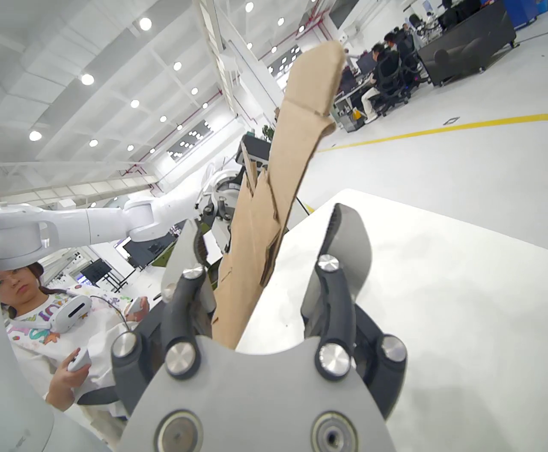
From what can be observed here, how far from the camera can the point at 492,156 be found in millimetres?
1096

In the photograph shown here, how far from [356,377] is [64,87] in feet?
18.970

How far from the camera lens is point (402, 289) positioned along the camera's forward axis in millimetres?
293

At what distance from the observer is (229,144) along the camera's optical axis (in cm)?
597.9

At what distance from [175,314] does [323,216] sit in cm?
58.5

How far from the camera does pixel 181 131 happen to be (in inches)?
242.39

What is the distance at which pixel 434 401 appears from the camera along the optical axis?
0.176 meters

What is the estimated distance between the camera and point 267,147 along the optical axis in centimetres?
27.8

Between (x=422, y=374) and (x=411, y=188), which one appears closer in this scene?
(x=422, y=374)

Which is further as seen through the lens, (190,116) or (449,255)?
(190,116)

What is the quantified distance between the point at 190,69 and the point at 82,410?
6.295m

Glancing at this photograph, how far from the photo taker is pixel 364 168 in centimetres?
200.7

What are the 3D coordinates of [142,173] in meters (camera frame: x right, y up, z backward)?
(-3.870, 1.204, -6.064)

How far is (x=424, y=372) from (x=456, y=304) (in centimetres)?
9.0

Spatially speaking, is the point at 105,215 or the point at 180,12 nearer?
the point at 105,215

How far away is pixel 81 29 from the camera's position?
2876 mm

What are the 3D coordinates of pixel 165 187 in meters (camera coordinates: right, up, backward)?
(-3.040, 0.747, -5.834)
